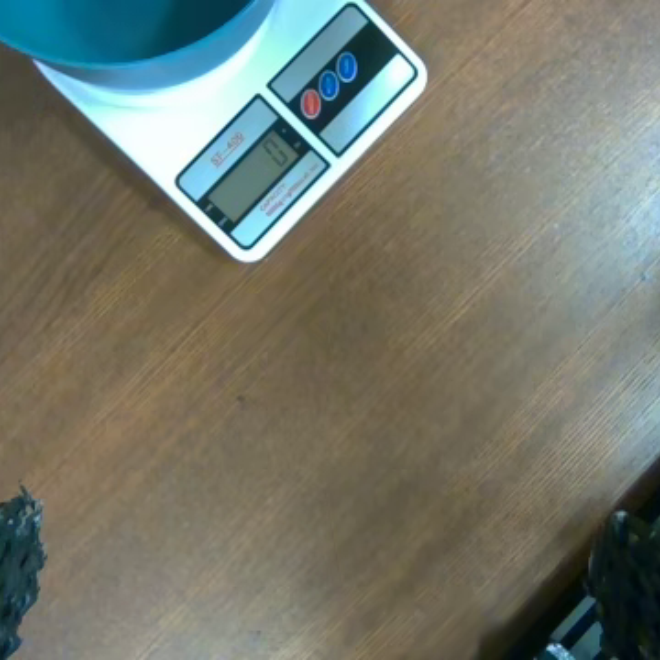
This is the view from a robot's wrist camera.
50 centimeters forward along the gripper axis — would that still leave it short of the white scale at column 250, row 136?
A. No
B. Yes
A.
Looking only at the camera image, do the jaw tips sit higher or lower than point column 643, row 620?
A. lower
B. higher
B.
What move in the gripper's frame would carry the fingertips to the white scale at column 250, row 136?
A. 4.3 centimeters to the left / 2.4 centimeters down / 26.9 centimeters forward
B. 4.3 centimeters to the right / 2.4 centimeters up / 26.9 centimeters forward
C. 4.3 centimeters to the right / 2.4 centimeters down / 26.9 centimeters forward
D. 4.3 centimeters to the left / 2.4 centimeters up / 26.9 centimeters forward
D.
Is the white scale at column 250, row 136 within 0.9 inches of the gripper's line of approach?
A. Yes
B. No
B.
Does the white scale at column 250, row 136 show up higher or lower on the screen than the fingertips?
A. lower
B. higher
B.
